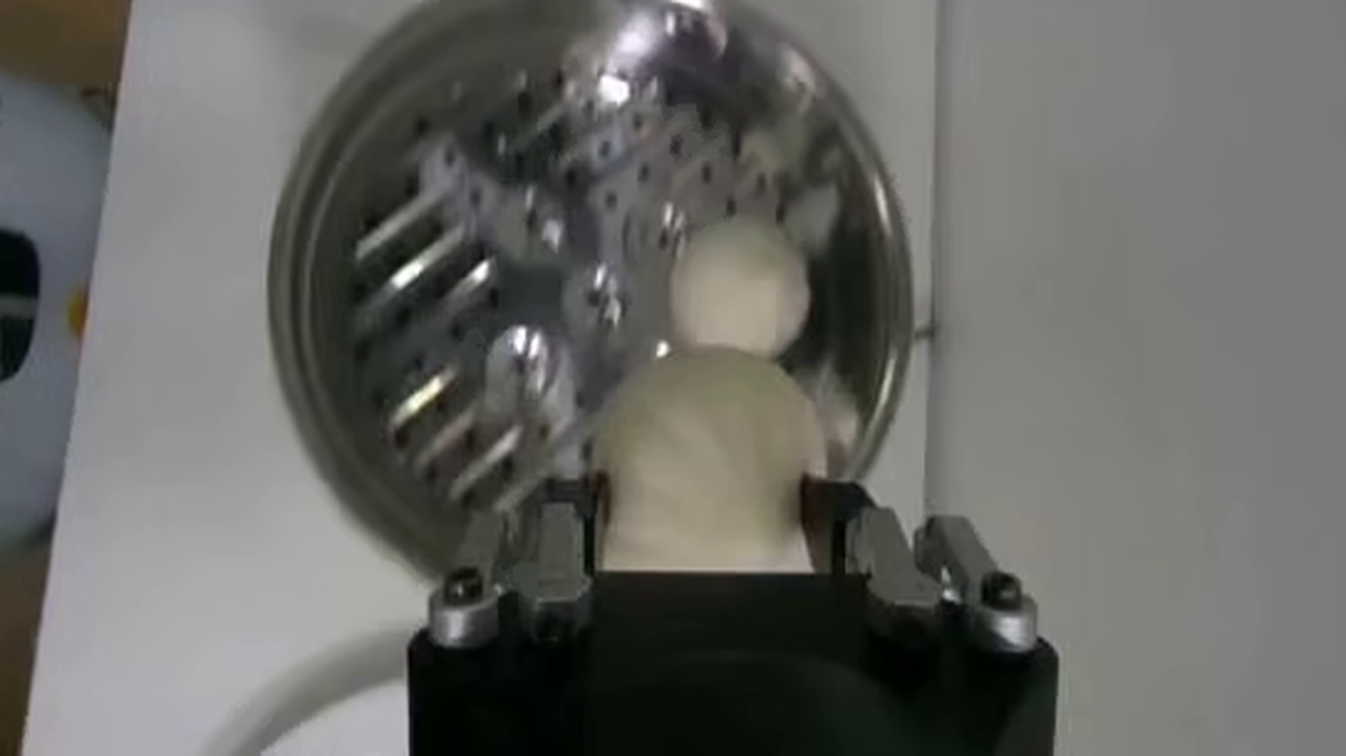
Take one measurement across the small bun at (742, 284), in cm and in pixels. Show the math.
True size ≈ 7.1 cm
Edge pixels: (673, 271), (809, 297)
Size in pixels = √((809 - 673)² + (297 - 271)²) = 138 px
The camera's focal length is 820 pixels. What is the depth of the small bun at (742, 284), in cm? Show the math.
Distance = focal length × true size / size in pixels = 820 × 7.1 / 138 = 42.2 cm
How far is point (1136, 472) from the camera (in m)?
0.488
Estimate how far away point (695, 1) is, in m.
0.392
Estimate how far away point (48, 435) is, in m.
0.899
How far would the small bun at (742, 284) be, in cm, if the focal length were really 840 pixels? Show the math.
Distance = focal length × true size / size in pixels = 840 × 7.1 / 138 = 43.2 cm
